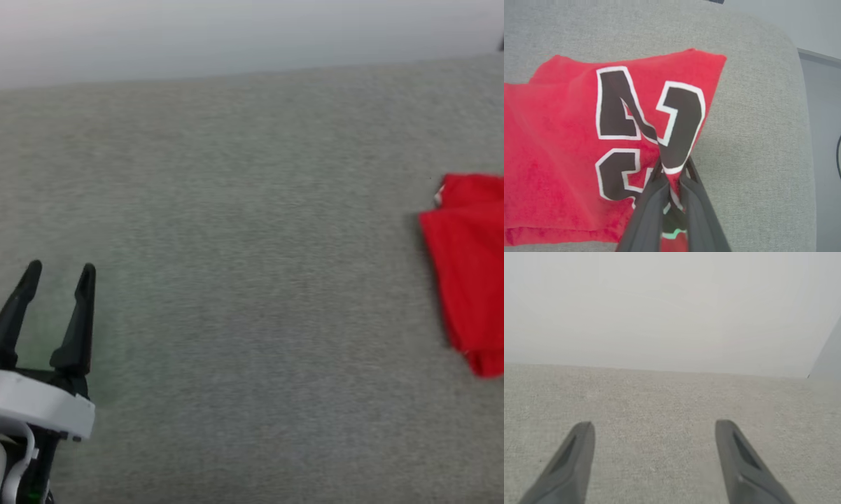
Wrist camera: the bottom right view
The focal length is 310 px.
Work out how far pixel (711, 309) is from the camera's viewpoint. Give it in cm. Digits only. 57.7
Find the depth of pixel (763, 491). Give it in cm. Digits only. 7.2
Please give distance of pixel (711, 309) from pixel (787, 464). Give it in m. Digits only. 0.380
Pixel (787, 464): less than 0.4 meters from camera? Yes
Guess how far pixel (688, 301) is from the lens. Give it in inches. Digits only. 21.7
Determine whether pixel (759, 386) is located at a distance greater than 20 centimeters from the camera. Yes
